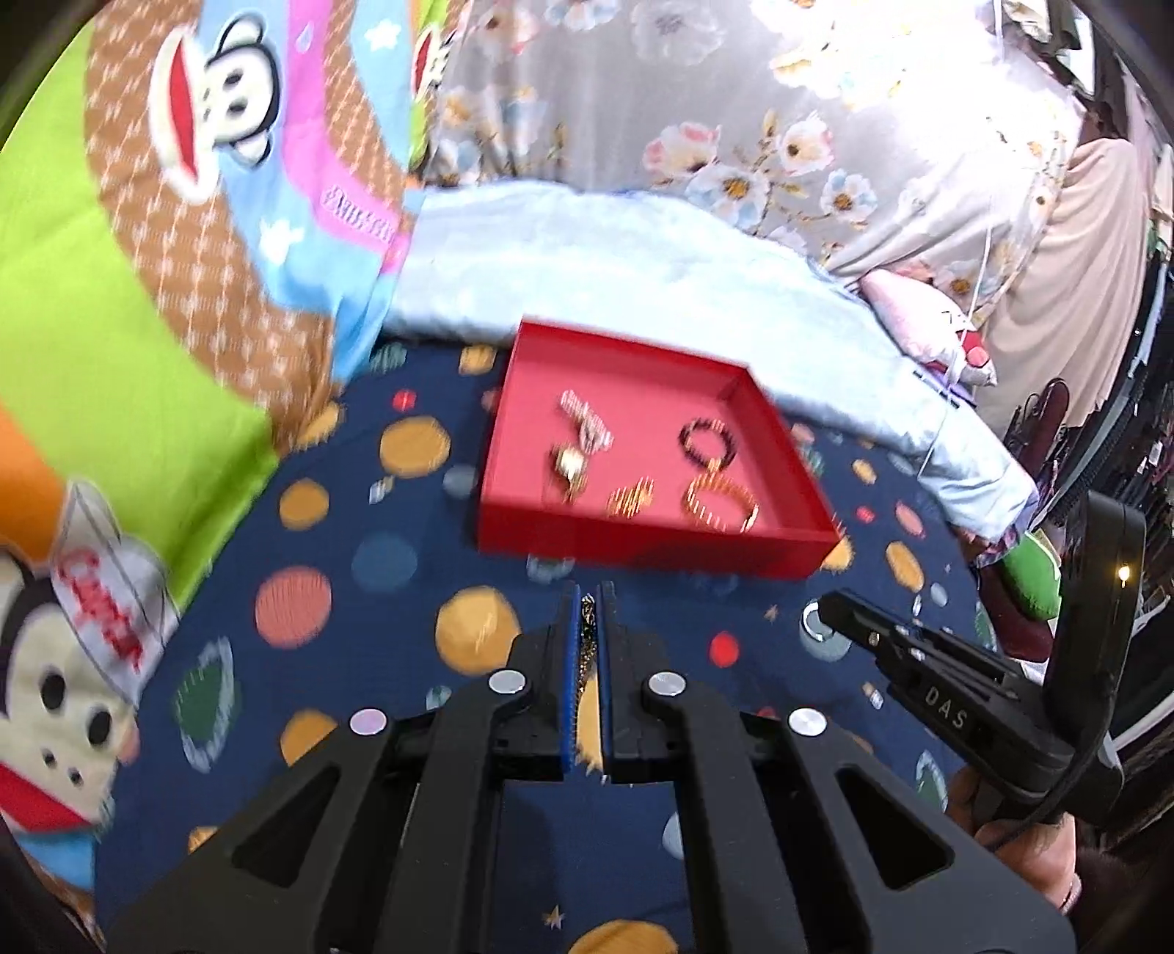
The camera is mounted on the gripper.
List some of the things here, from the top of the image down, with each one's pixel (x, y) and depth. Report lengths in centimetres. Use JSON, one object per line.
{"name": "pink pillow", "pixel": [927, 326], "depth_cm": 84.2}
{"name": "red box", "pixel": [645, 393], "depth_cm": 44.0}
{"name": "orange beaded bracelet", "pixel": [713, 481], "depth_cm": 36.0}
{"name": "gold hair claw clip", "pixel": [626, 502], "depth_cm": 32.5}

